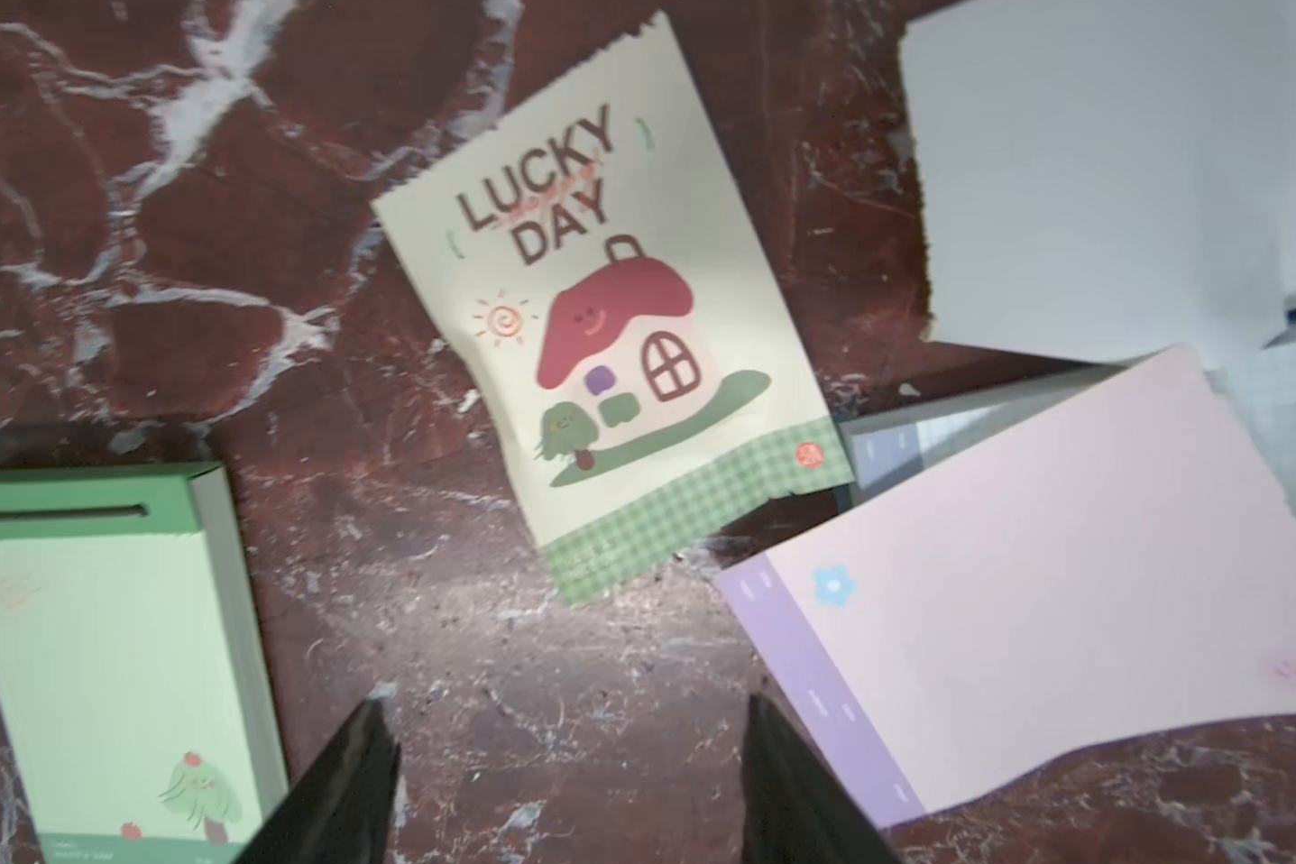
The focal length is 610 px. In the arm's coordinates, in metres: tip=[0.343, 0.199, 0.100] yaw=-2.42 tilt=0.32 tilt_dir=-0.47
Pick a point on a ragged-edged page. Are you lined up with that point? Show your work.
Ragged-edged page: at (610, 339)
Going straight down, the gripper lands at: (600, 519)
Error right in the image ≈ 0.002 m
Error up in the image ≈ 0.049 m
Image right, in the arm's axes = (cos(yaw), sin(yaw)) = (cos(-2.42), sin(-2.42)) = (-0.751, -0.661)
Image up, in the arm's axes = (-sin(yaw), cos(yaw)) = (0.661, -0.751)
Move = error right × image right + error up × image up = 0.002 × (-0.751, -0.661) + 0.049 × (0.661, -0.751) = (0.031, -0.038) m
Target = tip + move = (0.343, 0.199) + (0.031, -0.038) = (0.374, 0.161) m
Length of the move = √(0.031² + (-0.038)²) = 0.049 m
Lined up (within 0.02 m)? 0.049 ≥ 0.02, so no
